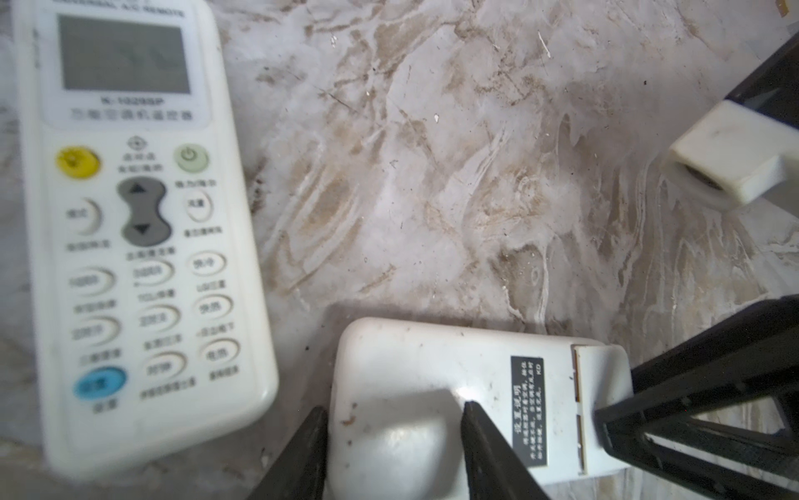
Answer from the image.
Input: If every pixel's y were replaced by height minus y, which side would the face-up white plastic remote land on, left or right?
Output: left
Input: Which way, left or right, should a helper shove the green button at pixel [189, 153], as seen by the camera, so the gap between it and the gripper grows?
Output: left
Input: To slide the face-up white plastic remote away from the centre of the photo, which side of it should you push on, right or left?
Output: right
